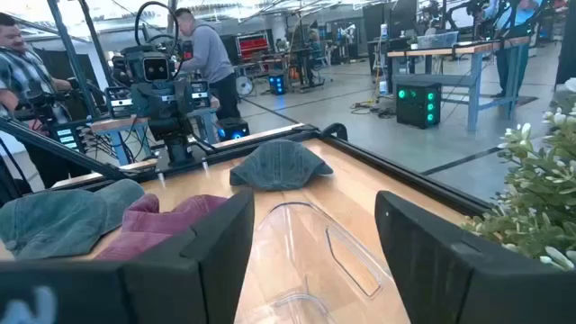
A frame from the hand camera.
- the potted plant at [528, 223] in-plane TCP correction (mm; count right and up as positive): 117, -29
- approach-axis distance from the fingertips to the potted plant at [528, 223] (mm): 36
